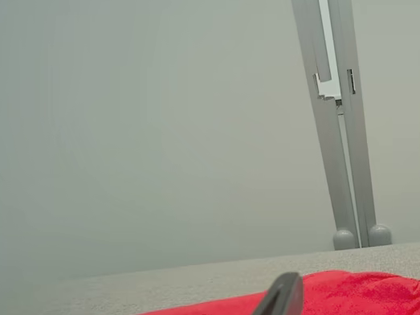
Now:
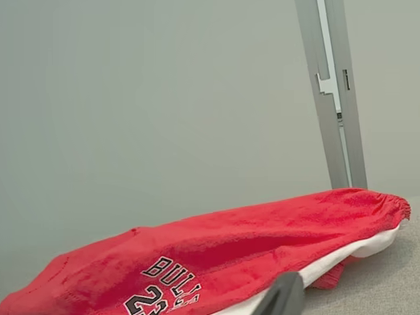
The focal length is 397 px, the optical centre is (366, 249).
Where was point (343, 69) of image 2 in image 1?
[347, 68]
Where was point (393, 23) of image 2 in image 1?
[410, 13]
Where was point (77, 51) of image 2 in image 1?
[20, 45]
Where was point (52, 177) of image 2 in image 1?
[1, 195]
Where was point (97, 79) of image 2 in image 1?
[46, 79]
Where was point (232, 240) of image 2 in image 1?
out of view
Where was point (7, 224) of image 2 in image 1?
out of view
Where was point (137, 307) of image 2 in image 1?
out of view
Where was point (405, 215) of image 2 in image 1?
out of view
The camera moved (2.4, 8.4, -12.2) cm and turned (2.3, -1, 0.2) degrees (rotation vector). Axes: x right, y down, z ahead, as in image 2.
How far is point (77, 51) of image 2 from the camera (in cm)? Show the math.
In image 1: (20, 45)
Lens distortion: too large to triangulate
Depth by eye ≈ 70.5 cm
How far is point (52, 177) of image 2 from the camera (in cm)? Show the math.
In image 1: (1, 195)
Lens distortion: too large to triangulate
Depth by eye ≈ 81.6 cm
